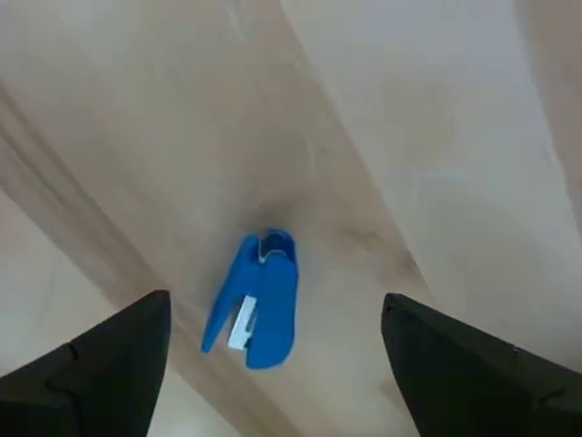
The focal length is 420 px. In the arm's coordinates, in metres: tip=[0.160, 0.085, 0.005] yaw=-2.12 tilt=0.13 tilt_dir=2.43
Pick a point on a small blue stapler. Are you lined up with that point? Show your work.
Small blue stapler: pixel (261, 279)
Going straight down, the gripper lands at: (280, 306)
Error right in the image ≈ -0.005 m
Error up in the image ≈ 0.006 m
Image right, in the arm's axes = (cos(yaw), sin(yaw)) = (cos(-2.12), sin(-2.12)) = (-0.522, -0.853)
Image up, in the arm's axes = (-sin(yaw), cos(yaw)) = (0.853, -0.522)
Move = error right × image right + error up × image up = -0.005 × (-0.522, -0.853) + 0.006 × (0.853, -0.522) = (0.008, 0.001) m
Goal = tip + move = (0.160, 0.085) + (0.008, 0.001) = (0.168, 0.086) m
Length of the move = √(0.008² + 0.001²) = 0.008 m
Lined up (within 0.02 m)? 0.008 < 0.02, so yes
